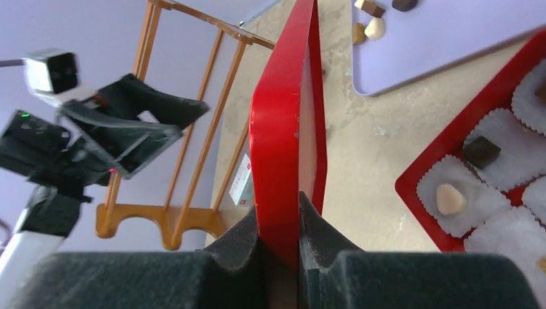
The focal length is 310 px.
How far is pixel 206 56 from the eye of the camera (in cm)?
98.2

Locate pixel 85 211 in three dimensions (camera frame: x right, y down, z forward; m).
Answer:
(-0.493, 0.150, 0.821)

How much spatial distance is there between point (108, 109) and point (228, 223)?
1.681ft

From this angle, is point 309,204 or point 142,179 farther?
point 142,179

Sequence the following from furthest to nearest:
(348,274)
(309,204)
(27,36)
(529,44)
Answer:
(27,36) → (529,44) → (309,204) → (348,274)

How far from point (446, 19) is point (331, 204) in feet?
1.022

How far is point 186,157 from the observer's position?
0.755 m

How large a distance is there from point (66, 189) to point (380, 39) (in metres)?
0.491

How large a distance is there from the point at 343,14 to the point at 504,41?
11.83 inches

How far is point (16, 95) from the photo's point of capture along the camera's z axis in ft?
2.438

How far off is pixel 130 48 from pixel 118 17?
81 millimetres

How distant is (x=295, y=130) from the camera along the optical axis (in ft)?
0.247

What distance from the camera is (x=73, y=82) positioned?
0.366m

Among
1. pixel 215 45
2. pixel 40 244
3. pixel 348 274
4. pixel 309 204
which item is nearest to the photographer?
pixel 348 274

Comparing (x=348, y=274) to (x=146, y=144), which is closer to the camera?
(x=348, y=274)

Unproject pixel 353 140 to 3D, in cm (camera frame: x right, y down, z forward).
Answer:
(13.0, -2.2, 48.7)

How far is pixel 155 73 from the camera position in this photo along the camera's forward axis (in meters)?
0.904

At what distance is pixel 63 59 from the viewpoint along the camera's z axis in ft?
1.141

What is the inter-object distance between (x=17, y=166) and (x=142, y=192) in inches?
17.03

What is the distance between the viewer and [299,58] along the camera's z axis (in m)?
0.102

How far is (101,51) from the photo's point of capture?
832 mm

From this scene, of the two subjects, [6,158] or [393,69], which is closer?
[6,158]

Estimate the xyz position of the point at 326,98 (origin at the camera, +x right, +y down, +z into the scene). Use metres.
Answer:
(0.098, -0.103, 0.562)
